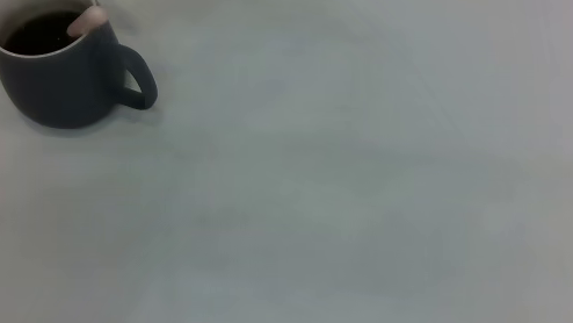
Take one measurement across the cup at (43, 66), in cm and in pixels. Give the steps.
Real size ≈ 9.8 cm
Edges: (4, 86), (112, 32)
Size in the image = sqrt((112 - 4)^2 + (86 - 32)^2) = 121 px
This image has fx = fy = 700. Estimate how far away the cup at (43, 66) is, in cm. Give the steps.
Depth = focal length * real size / size in the image = 700 * 9.8 / 121 = 56.7 cm
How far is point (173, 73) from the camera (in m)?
0.615
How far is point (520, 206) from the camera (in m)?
0.552
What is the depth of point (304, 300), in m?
0.510
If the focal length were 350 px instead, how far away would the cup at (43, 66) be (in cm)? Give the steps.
Depth = focal length * real size / size in the image = 350 * 9.8 / 121 = 28.3 cm
